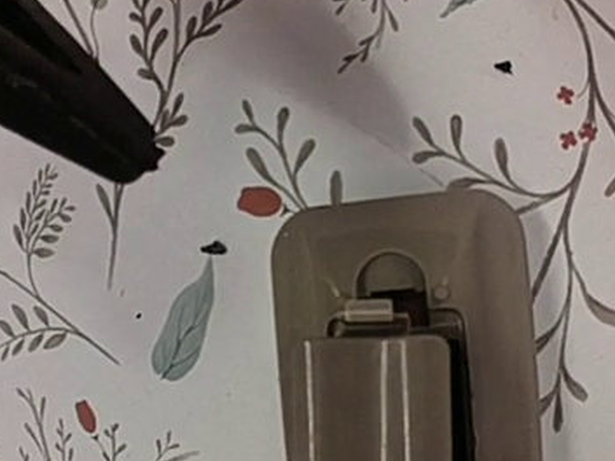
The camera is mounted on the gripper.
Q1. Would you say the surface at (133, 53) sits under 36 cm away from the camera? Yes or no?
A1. yes

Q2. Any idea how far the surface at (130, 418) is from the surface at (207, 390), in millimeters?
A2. 23 mm

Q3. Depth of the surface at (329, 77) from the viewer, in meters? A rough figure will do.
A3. 0.14 m

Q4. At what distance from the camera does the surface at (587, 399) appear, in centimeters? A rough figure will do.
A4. 11 cm

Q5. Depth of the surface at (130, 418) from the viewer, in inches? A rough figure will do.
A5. 5 in

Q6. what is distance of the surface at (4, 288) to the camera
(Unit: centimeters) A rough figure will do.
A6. 15 cm

